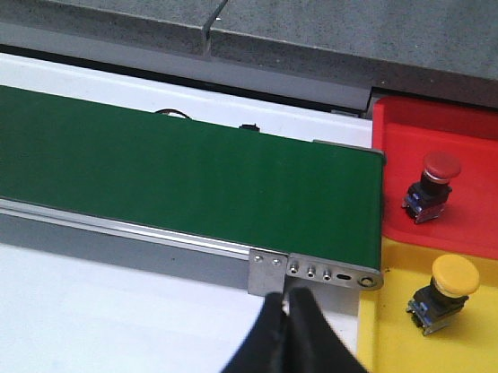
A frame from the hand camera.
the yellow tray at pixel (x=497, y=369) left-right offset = 179 mm right
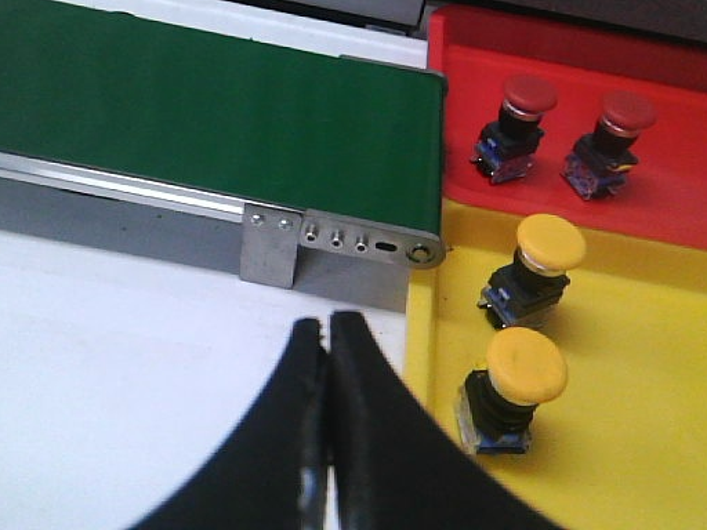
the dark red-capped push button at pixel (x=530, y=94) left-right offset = 135 mm right
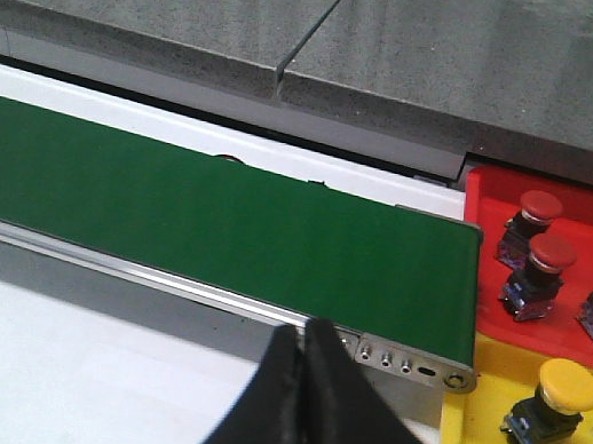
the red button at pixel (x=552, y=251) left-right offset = 202 mm right
